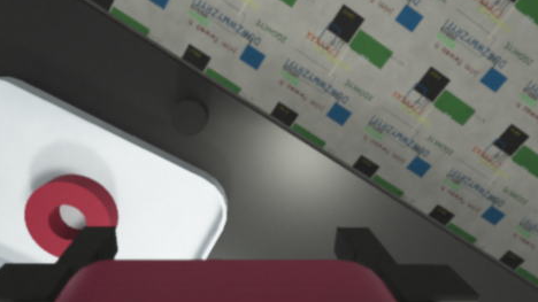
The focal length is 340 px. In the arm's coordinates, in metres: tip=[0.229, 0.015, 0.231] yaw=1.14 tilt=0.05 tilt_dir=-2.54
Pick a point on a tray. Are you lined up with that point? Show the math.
Tray: at (48, 146)
Going straight down, the gripper lands at: (232, 152)
Offset right in the picture: about -0.150 m
Offset up in the picture: about 0.004 m
Picture right, in the arm's axes = (cos(yaw), sin(yaw)) = (cos(1.14), sin(1.14)) = (0.418, 0.909)
Picture up, in the arm's axes = (-sin(yaw), cos(yaw)) = (-0.909, 0.418)
Move = offset right * picture right + offset up * picture up = -0.150 * (0.418, 0.909) + 0.004 * (-0.909, 0.418) = (-0.066, -0.135) m
New position = tip + move = (0.229, 0.015) + (-0.066, -0.135) = (0.163, -0.120) m
Distance to move = sqrt((-0.066)^2 + (-0.135)^2) = 0.150 m
Lined up (within 0.02 m)? 0.150 >= 0.02, so no
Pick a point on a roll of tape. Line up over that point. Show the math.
Roll of tape: at (67, 193)
Going straight down, the gripper lands at: (232, 152)
Offset right in the picture: about -0.130 m
Offset up in the picture: about -0.030 m
Picture right, in the arm's axes = (cos(yaw), sin(yaw)) = (cos(1.14), sin(1.14)) = (0.418, 0.909)
Picture up, in the arm's axes = (-sin(yaw), cos(yaw)) = (-0.909, 0.418)
Move = offset right * picture right + offset up * picture up = -0.130 * (0.418, 0.909) + (-0.030) * (-0.909, 0.418) = (-0.027, -0.131) m
New position = tip + move = (0.229, 0.015) + (-0.027, -0.131) = (0.202, -0.116) m
Distance to move = sqrt((-0.027)^2 + (-0.131)^2) = 0.134 m
Lined up already (within 0.02 m)? 0.134 >= 0.02, so no
